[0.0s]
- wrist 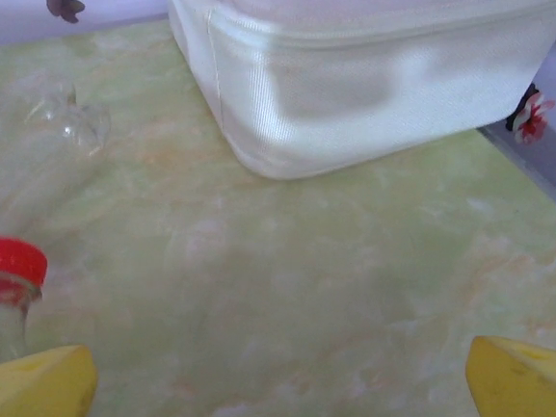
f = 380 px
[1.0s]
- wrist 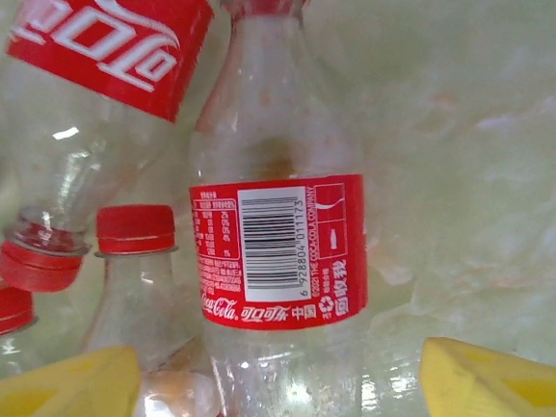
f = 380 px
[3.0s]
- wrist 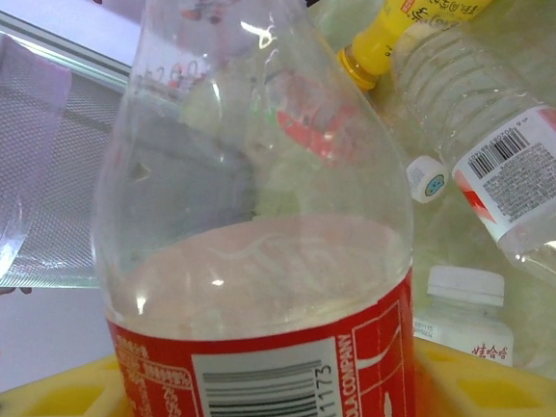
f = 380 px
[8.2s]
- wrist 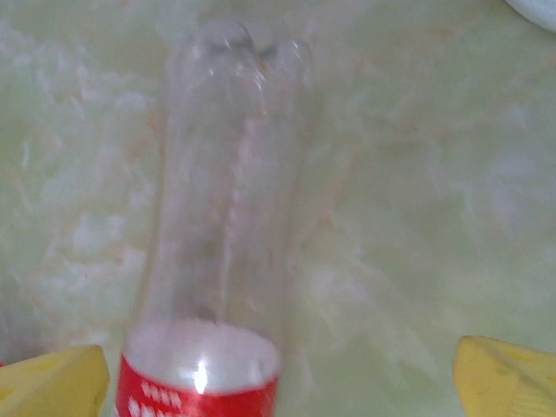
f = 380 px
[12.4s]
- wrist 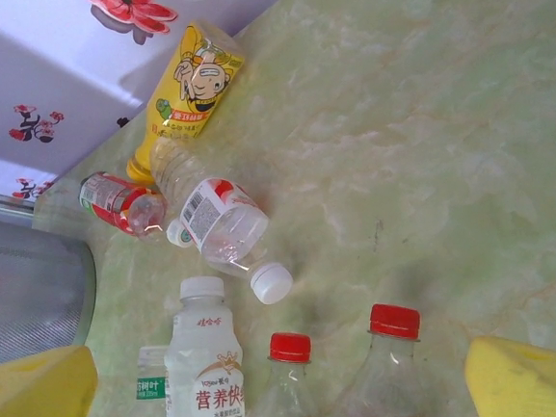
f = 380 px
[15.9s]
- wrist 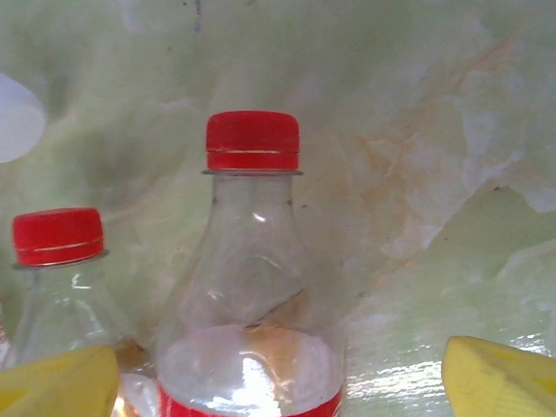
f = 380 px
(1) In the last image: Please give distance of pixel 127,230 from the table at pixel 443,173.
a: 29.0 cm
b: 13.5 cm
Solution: b
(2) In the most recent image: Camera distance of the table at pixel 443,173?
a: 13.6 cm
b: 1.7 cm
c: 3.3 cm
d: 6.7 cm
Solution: a
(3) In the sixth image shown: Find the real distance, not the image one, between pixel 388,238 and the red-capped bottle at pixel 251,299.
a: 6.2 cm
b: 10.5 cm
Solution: a
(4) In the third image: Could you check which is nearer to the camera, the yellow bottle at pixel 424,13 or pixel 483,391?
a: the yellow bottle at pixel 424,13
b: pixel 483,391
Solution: b
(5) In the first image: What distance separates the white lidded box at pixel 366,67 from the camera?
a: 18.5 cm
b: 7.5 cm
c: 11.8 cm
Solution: a
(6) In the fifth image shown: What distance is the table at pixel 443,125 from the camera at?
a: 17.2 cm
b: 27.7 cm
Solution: b
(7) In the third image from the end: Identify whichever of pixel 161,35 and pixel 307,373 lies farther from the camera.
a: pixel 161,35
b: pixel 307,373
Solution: a
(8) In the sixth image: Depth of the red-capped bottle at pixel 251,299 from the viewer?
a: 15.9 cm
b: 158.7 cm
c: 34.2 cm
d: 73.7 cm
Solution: a
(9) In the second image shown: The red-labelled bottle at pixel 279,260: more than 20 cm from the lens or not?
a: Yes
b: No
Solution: b
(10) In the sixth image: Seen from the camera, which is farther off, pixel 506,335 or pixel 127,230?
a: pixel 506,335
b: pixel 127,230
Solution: b
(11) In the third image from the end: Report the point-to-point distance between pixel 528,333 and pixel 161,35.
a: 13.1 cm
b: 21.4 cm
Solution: b
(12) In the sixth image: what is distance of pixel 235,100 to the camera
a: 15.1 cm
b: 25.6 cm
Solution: a
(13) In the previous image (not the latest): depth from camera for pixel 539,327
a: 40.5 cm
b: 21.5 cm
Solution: b
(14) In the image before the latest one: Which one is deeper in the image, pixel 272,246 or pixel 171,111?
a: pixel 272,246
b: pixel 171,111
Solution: b
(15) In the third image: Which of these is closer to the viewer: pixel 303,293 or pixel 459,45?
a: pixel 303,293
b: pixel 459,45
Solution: a
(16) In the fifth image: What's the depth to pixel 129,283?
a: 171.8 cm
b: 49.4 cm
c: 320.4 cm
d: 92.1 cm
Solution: b
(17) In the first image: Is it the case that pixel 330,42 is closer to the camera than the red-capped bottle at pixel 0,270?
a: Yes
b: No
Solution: b
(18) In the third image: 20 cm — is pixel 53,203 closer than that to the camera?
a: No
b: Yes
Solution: a
